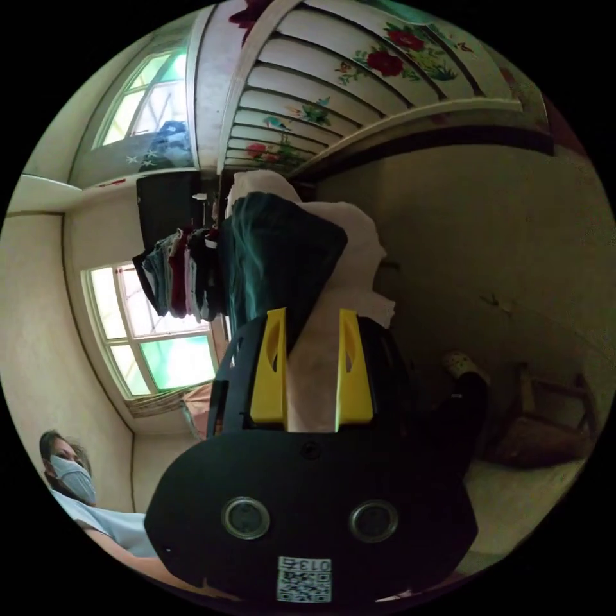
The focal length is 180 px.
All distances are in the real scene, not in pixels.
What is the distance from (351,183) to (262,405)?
4.438 feet

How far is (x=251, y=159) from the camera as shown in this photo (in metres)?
0.82

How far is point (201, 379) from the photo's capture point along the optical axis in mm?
2217

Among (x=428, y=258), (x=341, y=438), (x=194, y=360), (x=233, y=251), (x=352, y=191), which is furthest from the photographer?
(x=194, y=360)

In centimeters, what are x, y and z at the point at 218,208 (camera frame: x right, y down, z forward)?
(-62.6, -70.9, 101.3)

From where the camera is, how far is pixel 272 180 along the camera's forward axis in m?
0.28

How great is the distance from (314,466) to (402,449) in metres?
0.03

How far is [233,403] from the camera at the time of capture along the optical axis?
0.209 feet

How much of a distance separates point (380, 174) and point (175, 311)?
1.29 meters

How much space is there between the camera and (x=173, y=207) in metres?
1.01

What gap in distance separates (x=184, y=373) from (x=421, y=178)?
3124 millimetres

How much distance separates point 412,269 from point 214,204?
1.38 meters

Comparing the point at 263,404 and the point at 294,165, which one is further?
the point at 294,165

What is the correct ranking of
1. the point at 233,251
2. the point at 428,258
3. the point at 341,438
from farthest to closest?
the point at 428,258 → the point at 233,251 → the point at 341,438

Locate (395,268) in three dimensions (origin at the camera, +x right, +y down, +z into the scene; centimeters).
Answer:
(47.9, -24.7, 91.8)

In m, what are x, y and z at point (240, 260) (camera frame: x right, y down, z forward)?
(-0.132, -0.099, 0.319)

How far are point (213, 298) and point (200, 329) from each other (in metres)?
1.73

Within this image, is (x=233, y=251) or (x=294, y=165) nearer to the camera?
(x=233, y=251)

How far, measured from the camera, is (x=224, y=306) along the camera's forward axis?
687mm

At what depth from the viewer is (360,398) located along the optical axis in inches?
2.59

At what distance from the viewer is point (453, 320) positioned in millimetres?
684

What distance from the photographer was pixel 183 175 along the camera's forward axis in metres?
0.92
